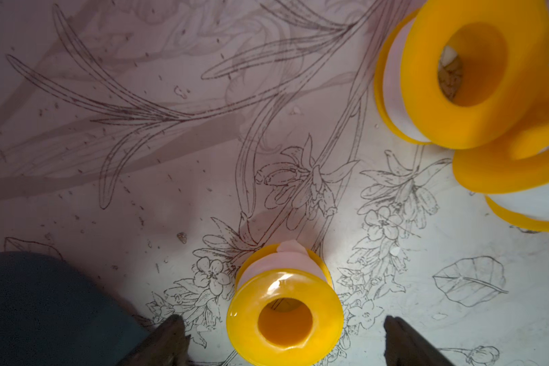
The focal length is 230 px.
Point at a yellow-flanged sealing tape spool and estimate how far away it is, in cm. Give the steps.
Position in the image: (303, 338)
Edge pixels: (227, 328), (333, 289)
Span in the image = √((333 − 227)² + (328 − 289)²) = 113 px
Real span ≈ 5.4 cm
Distance = focal length × real span ÷ span in the image = 230 × 5.4 ÷ 113 = 11.0 cm
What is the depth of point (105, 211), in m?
0.119
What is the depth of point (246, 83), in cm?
10.5
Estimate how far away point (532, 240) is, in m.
0.133
